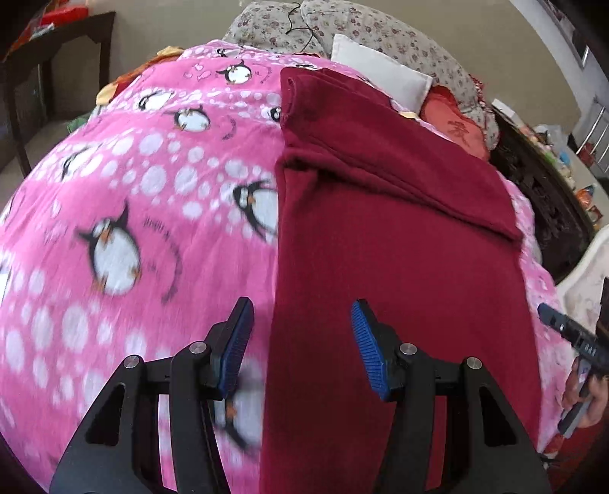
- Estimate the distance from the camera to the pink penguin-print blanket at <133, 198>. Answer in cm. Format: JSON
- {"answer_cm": 12.0}
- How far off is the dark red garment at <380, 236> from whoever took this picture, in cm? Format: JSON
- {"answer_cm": 18.5}
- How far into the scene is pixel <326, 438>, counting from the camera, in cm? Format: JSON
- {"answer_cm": 9.3}
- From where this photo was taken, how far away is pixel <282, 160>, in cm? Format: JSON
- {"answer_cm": 17.7}
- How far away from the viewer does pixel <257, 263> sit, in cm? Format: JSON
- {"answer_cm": 14.2}
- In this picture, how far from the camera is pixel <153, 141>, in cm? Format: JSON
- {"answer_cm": 14.2}
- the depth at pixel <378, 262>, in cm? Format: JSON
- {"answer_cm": 16.9}
